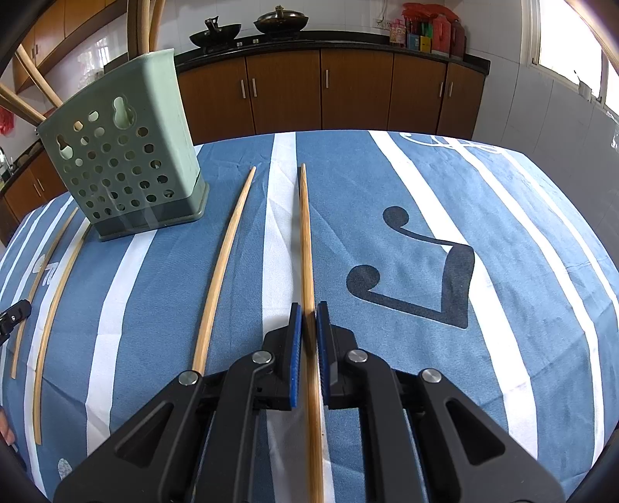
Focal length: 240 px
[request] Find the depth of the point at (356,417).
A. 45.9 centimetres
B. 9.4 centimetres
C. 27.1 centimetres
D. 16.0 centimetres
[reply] B.
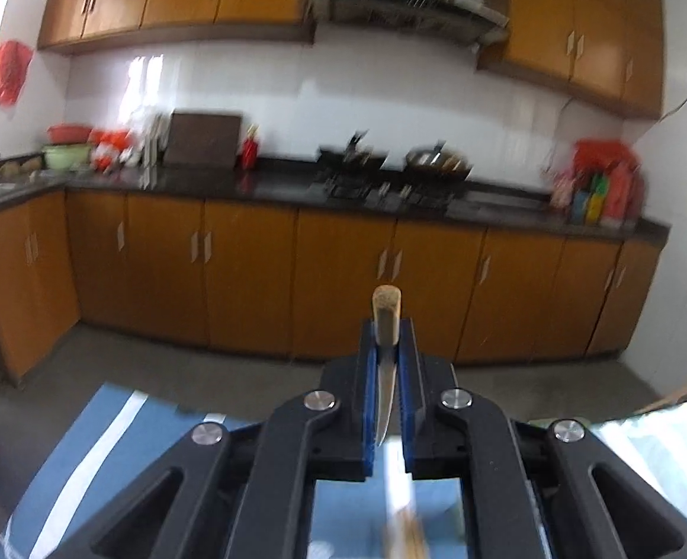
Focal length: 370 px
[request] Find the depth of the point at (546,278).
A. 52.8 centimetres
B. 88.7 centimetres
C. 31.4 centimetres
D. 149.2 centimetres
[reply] D.
